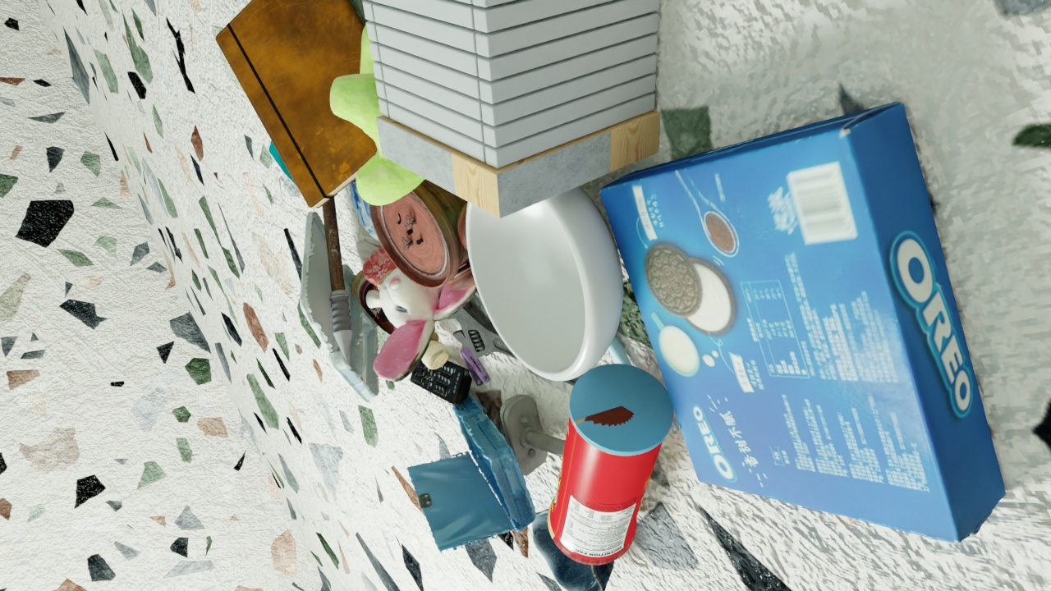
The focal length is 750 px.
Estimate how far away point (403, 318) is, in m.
0.922
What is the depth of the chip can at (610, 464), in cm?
66.1
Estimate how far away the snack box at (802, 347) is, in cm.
47.3
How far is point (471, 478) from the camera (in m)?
0.800
